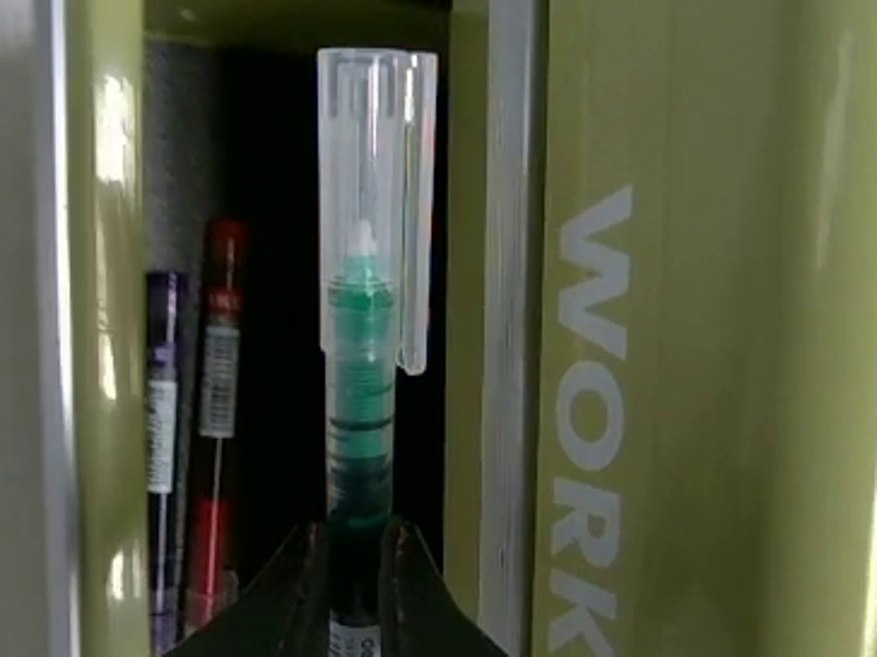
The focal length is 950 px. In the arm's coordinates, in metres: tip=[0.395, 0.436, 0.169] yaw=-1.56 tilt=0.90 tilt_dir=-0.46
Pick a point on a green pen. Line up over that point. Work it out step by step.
Green pen: at (374, 92)
Going straight down, the gripper lands at: (358, 542)
Gap right in the picture ~ -0.006 m
Gap up in the picture ~ 0.065 m
Picture right, in the arm's axes = (cos(yaw), sin(yaw)) = (cos(-1.56), sin(-1.56)) = (0.011, -1.000)
Picture up, in the arm's axes = (-sin(yaw), cos(yaw)) = (1.000, 0.011)
Move = gap right * picture right + gap up * picture up = -0.006 * (0.011, -1.000) + 0.065 * (1.000, 0.011) = (0.065, 0.007) m
Target = tip + move = (0.395, 0.436) + (0.065, 0.007) = (0.460, 0.443) m
Length of the move = sqrt(0.065**2 + 0.007**2) = 0.065 m
Lined up before moving (within 0.02 m)? 0.065 >= 0.02, so no
